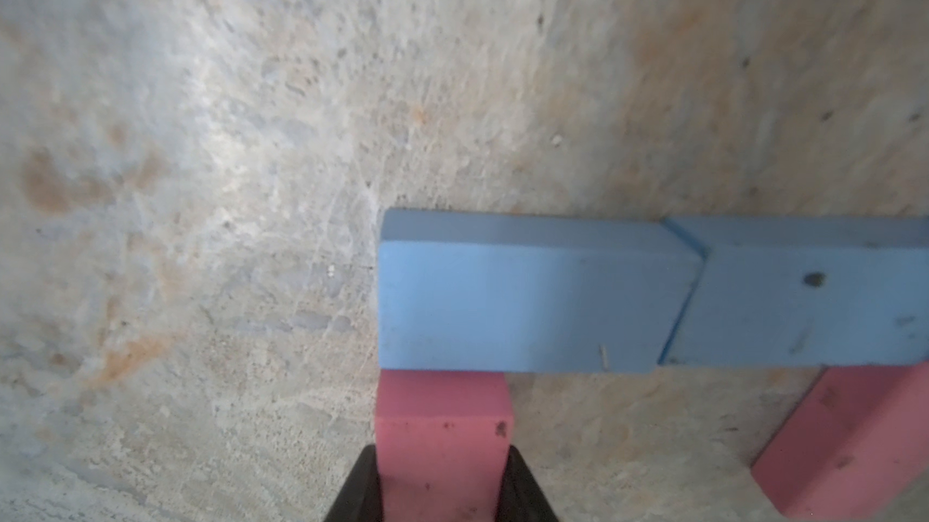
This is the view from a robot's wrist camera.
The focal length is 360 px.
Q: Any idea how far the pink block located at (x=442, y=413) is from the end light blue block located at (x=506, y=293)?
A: 0.026 m
